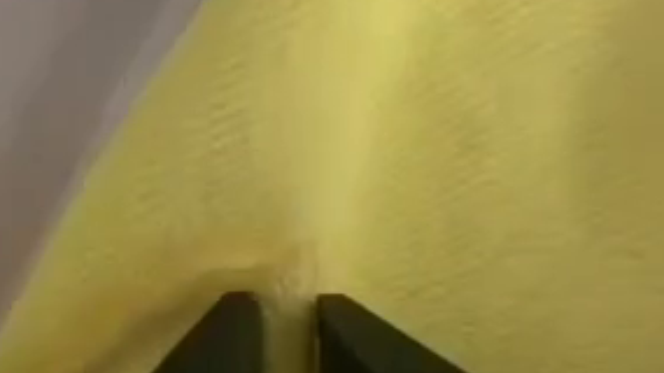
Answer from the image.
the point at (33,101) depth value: 13.1 centimetres
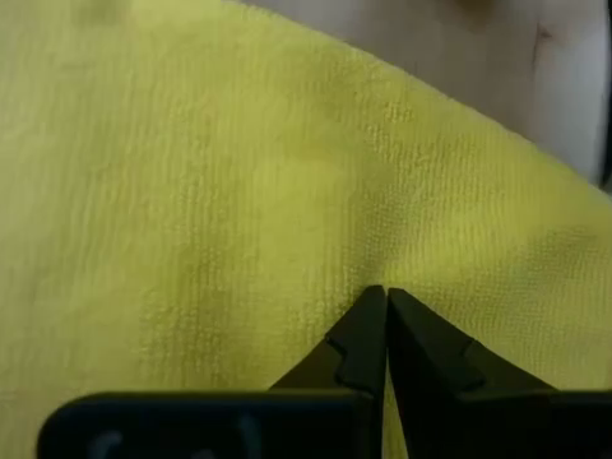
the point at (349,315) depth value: 8.6 centimetres
